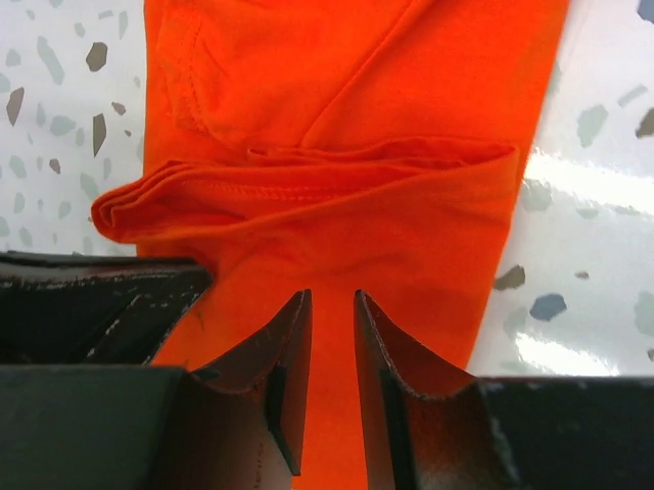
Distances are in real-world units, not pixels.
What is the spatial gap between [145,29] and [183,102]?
5.6cm

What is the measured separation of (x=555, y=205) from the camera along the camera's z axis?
17.7cm

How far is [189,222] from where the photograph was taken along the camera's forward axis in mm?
200

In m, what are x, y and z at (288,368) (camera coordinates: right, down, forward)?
(-0.009, 0.023, 0.078)

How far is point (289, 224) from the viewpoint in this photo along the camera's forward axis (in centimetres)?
18.8

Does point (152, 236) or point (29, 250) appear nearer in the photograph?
point (152, 236)

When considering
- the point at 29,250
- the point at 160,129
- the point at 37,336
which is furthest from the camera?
the point at 29,250

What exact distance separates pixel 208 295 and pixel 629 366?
206mm

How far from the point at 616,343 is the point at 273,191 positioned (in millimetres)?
171

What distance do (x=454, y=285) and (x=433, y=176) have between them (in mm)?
52

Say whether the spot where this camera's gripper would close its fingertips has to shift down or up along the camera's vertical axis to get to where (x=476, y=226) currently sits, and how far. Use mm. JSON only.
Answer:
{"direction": "up", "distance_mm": 29}

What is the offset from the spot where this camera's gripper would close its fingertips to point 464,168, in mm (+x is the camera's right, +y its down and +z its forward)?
(54, -52, 14)

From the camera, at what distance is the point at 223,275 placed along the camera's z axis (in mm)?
207

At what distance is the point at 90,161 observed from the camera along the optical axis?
25.6cm

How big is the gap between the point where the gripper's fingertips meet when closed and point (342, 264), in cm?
4.5

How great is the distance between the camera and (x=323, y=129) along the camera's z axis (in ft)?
0.590

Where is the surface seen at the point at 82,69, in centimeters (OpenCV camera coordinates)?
(-15.6, -11.2, 24.5)

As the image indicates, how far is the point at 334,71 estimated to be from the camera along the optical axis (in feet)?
0.566

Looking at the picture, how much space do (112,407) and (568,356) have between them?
205 mm

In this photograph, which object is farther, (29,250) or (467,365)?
(29,250)

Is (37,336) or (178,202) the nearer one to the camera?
(37,336)

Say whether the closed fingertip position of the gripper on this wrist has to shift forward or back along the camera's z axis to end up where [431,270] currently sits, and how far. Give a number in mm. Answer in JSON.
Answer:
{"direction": "forward", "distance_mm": 35}

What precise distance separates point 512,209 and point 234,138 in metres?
0.134

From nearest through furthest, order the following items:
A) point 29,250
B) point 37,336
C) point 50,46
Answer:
point 37,336, point 50,46, point 29,250

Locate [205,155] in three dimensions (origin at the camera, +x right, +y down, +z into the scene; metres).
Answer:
(-0.069, -0.051, 0.213)

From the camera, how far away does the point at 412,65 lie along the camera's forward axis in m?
0.168

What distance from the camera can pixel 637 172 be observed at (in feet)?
0.543
